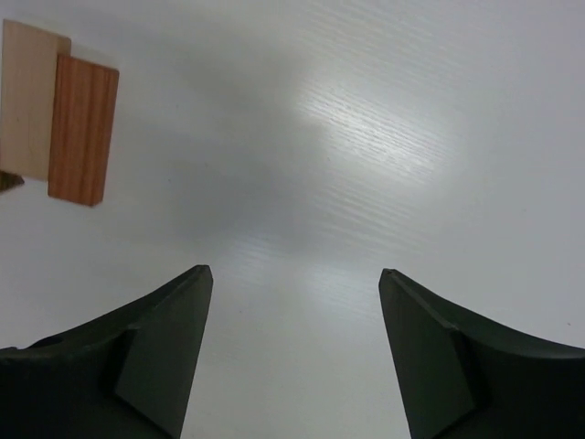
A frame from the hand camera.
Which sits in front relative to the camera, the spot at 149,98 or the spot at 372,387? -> spot at 149,98
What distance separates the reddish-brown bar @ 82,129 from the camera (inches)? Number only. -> 8.6
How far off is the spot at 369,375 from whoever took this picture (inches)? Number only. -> 12.1
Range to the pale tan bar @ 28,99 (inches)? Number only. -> 8.3
